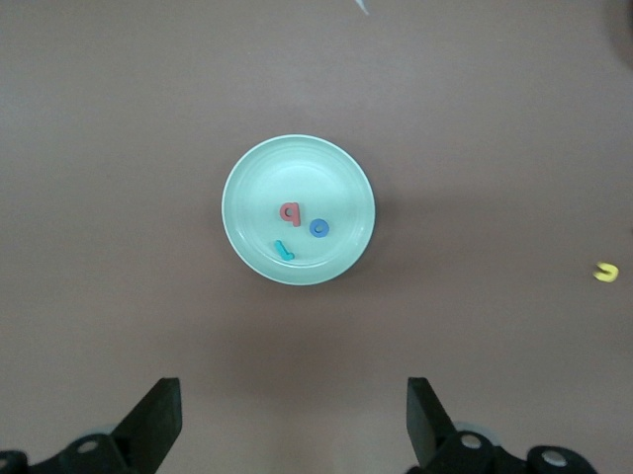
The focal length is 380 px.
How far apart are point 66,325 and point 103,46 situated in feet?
1.325

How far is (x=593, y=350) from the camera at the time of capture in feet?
1.812

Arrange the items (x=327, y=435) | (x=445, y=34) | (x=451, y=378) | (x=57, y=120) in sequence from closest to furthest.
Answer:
(x=445, y=34) → (x=57, y=120) → (x=451, y=378) → (x=327, y=435)

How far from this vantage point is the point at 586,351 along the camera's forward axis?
1.815ft

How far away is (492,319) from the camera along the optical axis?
547 millimetres

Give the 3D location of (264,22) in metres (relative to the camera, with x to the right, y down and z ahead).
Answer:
(-0.066, -0.264, 0.457)

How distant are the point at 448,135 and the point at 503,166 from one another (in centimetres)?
8.3

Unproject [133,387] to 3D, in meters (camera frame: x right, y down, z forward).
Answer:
(-0.297, 0.233, 0.605)

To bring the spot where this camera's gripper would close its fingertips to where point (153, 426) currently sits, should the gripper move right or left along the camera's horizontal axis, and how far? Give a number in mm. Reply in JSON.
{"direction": "left", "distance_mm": 44}

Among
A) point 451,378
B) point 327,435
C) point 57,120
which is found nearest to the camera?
point 57,120

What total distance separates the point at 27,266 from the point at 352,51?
1.797 feet

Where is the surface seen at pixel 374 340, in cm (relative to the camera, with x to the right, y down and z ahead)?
(8.1, 14.6, 56.4)

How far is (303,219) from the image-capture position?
517mm

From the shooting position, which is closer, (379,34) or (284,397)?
(379,34)

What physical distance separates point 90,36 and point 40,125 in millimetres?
137

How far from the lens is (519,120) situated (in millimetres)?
474

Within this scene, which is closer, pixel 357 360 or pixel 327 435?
pixel 357 360

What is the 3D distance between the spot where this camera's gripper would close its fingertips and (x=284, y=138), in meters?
0.360

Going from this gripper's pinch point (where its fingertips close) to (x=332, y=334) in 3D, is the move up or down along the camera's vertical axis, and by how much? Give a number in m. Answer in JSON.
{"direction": "down", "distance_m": 0.074}

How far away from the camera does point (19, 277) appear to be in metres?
0.563

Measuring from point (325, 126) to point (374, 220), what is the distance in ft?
0.441

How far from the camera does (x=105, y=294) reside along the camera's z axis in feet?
1.850

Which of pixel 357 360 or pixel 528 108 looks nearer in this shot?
pixel 528 108

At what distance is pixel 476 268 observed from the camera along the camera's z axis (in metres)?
0.528

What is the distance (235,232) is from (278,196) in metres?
0.075

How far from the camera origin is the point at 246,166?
1.607 ft

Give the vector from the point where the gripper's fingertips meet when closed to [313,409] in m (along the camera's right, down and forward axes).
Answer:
(0.000, 0.202, 0.436)
